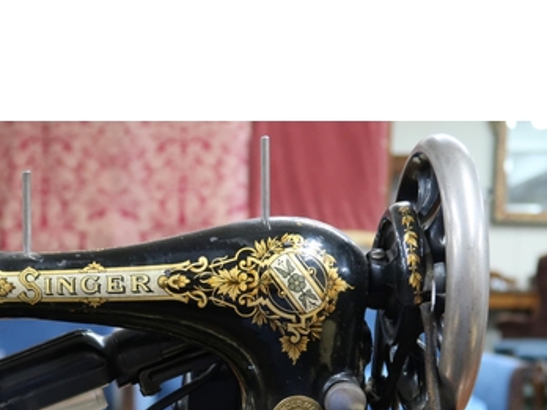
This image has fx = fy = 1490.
(1) How far back from the lens is the metal pin at column 264, row 183?
Solution: The camera is separated from the metal pin at column 264, row 183 by 931 millimeters.
(2) What's the range from the camera to the point at column 184, row 407?
Solution: Measured from the camera, the point at column 184, row 407 is 1016 millimeters away.
(3) For this image, determine the depth of the point at column 165, row 352.
Solution: From where the picture was taken, the point at column 165, row 352 is about 991 millimeters away.
